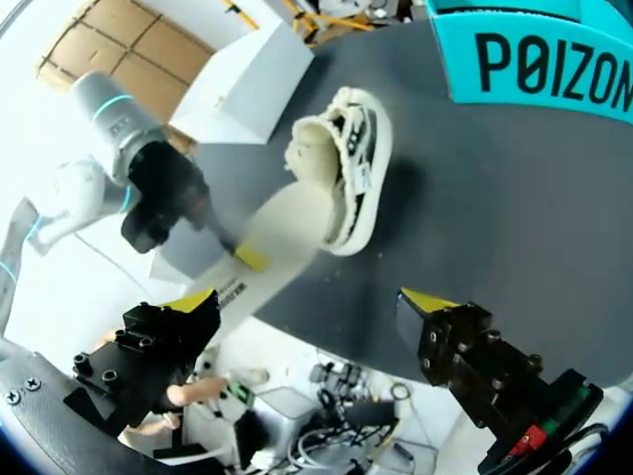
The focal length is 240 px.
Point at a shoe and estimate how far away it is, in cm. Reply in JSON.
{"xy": [340, 149], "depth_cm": 25.4}
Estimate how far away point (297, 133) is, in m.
0.291
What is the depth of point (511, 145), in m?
0.229
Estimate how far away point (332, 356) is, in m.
0.884
